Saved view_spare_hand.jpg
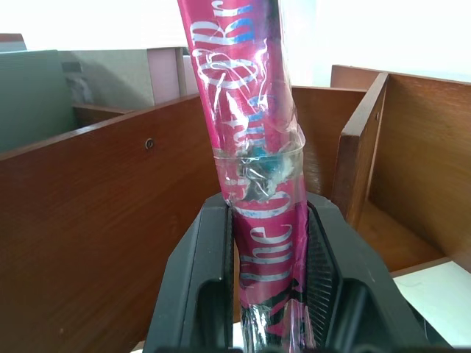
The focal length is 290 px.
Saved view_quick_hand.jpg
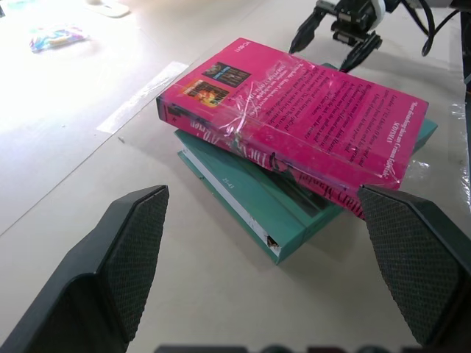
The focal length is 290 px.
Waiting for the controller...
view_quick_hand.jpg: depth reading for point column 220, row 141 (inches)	10.5
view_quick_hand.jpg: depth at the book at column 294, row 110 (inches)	10.8
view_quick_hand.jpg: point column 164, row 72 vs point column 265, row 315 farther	point column 164, row 72
